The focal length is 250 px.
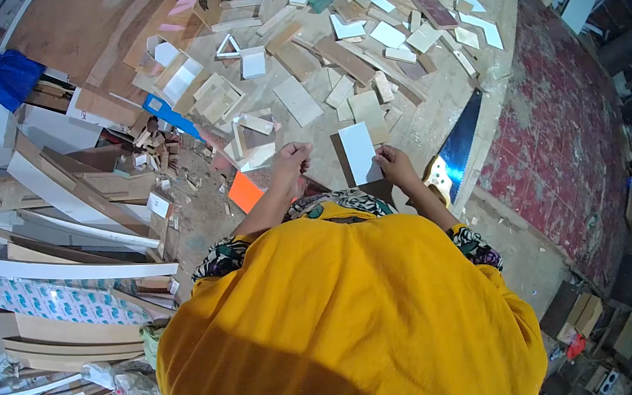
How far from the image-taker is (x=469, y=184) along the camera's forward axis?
0.568 metres

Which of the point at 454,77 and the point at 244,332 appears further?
the point at 454,77

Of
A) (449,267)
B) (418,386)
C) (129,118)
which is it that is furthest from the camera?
(129,118)

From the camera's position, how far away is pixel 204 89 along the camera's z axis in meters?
0.567

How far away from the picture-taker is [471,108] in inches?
21.88

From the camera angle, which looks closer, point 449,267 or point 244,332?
point 244,332

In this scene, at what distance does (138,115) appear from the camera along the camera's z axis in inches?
42.43

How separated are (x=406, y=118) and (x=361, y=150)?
0.161 m

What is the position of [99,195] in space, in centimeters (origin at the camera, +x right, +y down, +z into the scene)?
(-134.5, -1.3, 107.0)

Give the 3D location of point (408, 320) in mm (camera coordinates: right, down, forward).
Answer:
(77, 100, 172)

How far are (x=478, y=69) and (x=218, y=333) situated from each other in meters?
0.854

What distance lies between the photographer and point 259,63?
567mm

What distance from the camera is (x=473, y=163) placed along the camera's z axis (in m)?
0.557

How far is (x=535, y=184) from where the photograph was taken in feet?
3.602

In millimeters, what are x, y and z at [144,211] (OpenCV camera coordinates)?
(-1145, 91, 1337)

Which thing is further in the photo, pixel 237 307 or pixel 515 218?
pixel 515 218

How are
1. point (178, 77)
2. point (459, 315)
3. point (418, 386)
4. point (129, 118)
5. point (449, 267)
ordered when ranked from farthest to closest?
point (129, 118)
point (178, 77)
point (449, 267)
point (459, 315)
point (418, 386)

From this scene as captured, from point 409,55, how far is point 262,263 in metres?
0.631

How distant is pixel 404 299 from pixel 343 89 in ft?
1.721

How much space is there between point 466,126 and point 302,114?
0.445 metres

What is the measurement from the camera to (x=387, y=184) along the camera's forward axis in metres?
0.570

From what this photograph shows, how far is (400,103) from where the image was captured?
0.568 metres

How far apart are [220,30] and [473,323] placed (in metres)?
0.889
